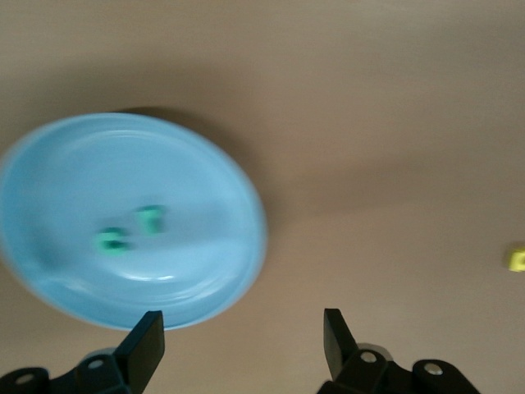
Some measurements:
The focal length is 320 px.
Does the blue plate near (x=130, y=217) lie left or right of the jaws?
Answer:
left
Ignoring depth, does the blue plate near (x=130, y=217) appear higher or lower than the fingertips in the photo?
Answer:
higher
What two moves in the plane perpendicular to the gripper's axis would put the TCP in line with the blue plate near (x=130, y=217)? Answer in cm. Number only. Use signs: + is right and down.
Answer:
[-10.2, -3.9]
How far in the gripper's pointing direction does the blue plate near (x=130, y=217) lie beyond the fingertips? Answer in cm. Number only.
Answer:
10.1
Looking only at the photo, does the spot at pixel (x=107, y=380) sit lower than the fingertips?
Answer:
yes
